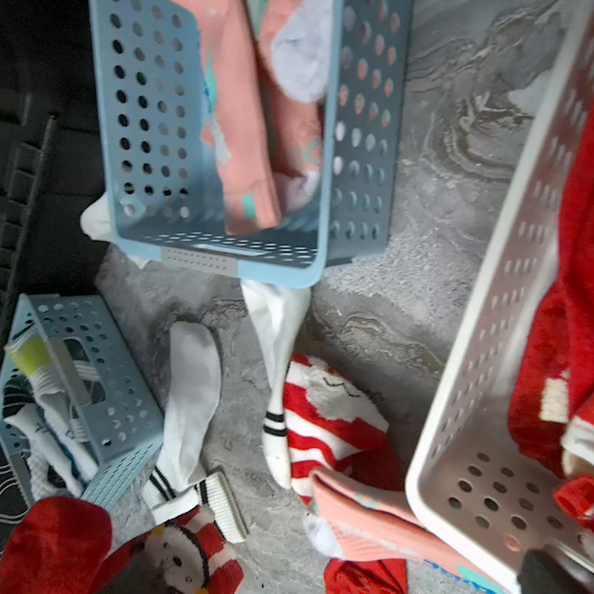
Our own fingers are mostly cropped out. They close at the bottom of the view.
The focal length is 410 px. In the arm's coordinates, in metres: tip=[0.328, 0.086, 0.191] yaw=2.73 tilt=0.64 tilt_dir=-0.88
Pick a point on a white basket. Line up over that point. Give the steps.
White basket: pixel (461, 450)
Spot straight below the gripper: (507, 394)
Offset right in the picture ≈ -0.021 m
Offset up in the picture ≈ -0.032 m
Picture right, in the arm's axes = (cos(yaw), sin(yaw)) = (cos(2.73), sin(2.73)) = (-0.916, 0.400)
Picture up, in the arm's axes = (-sin(yaw), cos(yaw)) = (-0.400, -0.916)
Move = offset right · picture right + offset up · picture up = -0.021 · (-0.916, 0.400) + (-0.032) · (-0.400, -0.916) = (0.032, 0.021) m
Goal = tip + move = (0.328, 0.086) + (0.032, 0.021) = (0.360, 0.107) m
Distance to move = √(0.032² + 0.021²) = 0.038 m
Lined up before the move (within 0.02 m)? 0.038 ≥ 0.02, so no
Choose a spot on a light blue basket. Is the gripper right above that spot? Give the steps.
Light blue basket: pixel (163, 180)
Spot straight below the gripper: (507, 394)
Offset right in the picture ≈ -0.276 m
Offset up in the picture ≈ 0.127 m
Picture right, in the arm's axes = (cos(yaw), sin(yaw)) = (cos(2.73), sin(2.73)) = (-0.916, 0.400)
Picture up, in the arm's axes = (-sin(yaw), cos(yaw)) = (-0.400, -0.916)
Move = offset right · picture right + offset up · picture up = -0.276 · (-0.916, 0.400) + 0.127 · (-0.400, -0.916) = (0.202, -0.227) m
Goal = tip + move = (0.328, 0.086) + (0.202, -0.227) = (0.530, -0.141) m
Distance to move = √(0.202² + (-0.227)²) = 0.304 m
Lined up (within 0.02 m)? 0.304 ≥ 0.02, so no
